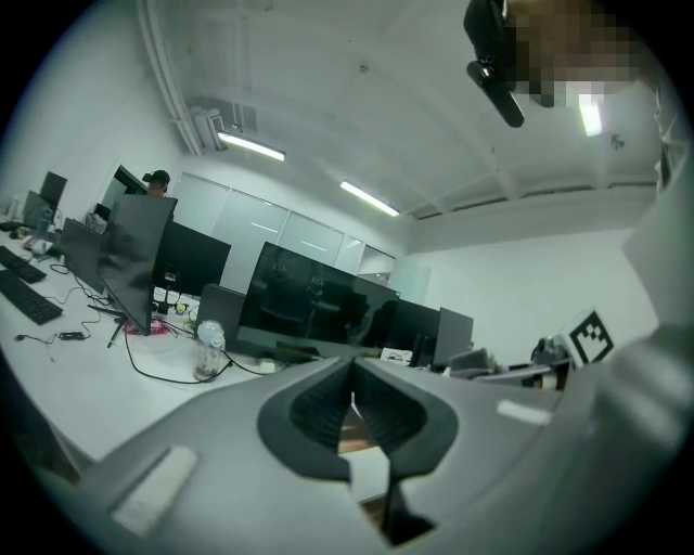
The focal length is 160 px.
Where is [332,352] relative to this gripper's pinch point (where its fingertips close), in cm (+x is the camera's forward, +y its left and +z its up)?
(52.4, 8.9, -25.8)

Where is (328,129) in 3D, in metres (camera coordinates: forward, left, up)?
(2.280, 0.422, 2.614)

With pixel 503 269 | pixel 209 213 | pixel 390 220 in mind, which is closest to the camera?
pixel 503 269

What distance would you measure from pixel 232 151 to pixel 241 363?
4089 mm

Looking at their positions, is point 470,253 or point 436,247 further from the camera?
point 436,247

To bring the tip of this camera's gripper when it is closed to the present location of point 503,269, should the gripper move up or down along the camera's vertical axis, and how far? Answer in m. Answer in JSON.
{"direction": "up", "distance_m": 0.184}

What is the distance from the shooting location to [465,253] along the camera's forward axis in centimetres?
279.8

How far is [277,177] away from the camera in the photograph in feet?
9.503

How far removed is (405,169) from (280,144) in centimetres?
264.9

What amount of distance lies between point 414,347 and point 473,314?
6.474ft

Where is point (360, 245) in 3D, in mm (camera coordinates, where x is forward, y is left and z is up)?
(3767, -202, 750)

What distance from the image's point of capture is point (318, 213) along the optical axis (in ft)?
10.855

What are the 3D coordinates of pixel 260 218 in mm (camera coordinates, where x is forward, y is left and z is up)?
(2810, 1757, 1141)

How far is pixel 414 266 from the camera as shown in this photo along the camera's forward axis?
3787mm

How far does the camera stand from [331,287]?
2.066ft

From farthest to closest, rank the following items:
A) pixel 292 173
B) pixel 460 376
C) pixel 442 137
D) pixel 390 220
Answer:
pixel 390 220
pixel 292 173
pixel 442 137
pixel 460 376

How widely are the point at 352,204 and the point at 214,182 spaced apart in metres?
3.006

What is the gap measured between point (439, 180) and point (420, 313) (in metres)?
2.868

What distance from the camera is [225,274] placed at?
2531 millimetres

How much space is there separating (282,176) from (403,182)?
2.555m

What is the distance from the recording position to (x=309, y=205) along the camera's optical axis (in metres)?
3.216

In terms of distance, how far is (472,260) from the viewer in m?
2.626

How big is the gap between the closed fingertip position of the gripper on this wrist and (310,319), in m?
0.521

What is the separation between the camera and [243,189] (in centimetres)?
262.5

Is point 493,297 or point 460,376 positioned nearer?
point 460,376

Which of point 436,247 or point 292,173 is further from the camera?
point 436,247

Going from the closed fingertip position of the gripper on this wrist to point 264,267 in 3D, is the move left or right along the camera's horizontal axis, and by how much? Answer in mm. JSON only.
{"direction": "left", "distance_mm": 307}
